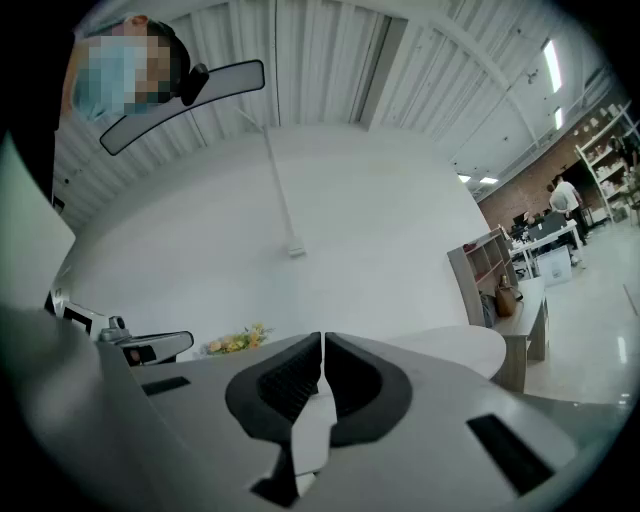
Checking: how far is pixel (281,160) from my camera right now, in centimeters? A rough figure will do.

104 cm

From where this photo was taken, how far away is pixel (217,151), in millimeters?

1031 mm

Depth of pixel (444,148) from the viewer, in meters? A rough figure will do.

1.95 m

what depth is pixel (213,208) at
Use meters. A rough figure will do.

0.85 m

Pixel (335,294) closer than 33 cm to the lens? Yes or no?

no

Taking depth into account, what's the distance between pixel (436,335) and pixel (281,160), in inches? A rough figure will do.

63 in

